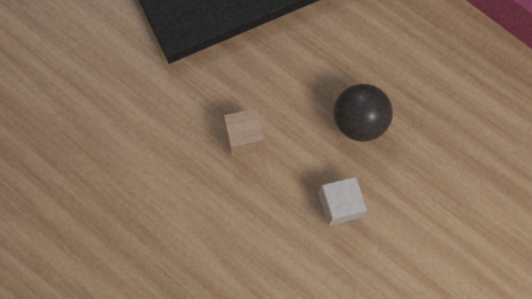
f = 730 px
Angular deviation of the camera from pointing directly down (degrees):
17
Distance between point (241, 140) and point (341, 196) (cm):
7.6
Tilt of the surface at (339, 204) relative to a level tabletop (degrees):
0
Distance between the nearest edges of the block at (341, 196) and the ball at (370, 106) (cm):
2.7
